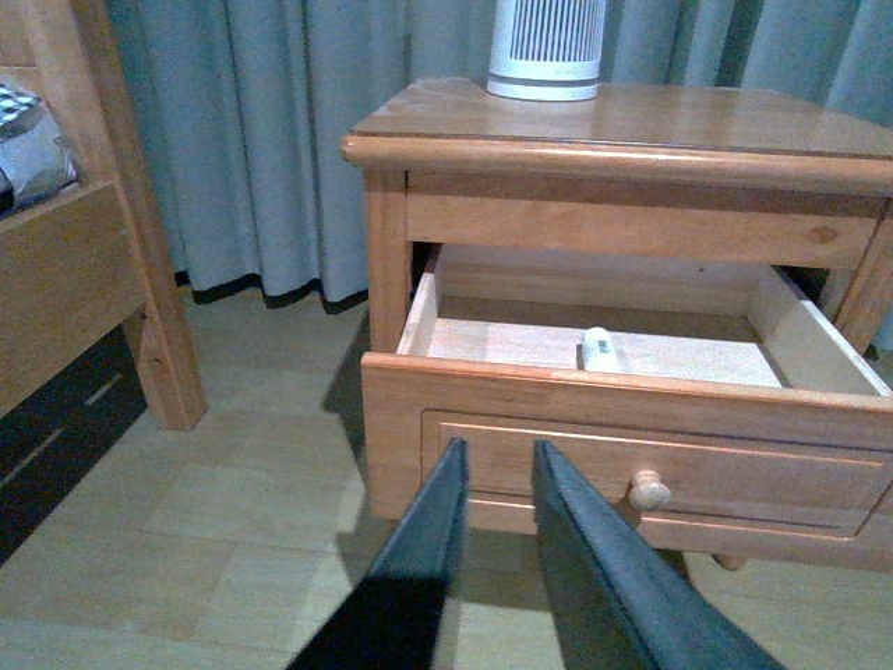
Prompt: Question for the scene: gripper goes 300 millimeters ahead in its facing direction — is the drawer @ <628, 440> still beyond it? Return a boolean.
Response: False

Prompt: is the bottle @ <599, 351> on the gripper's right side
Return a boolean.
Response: True

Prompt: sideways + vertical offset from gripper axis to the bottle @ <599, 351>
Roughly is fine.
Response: The in-plane displacement from the gripper axis to the bottle @ <599, 351> amounts to 0.13 meters right and 0.18 meters down.

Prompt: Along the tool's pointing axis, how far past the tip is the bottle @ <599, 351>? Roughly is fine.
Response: The forward offset of the bottle @ <599, 351> from the gripper's fingertips along the tool axis is 0.34 meters.

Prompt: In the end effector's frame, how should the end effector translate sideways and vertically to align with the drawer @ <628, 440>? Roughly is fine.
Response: The sideways and vertical offset from the gripper's axis to the drawer @ <628, 440> is 0.10 meters right and 0.15 meters down.

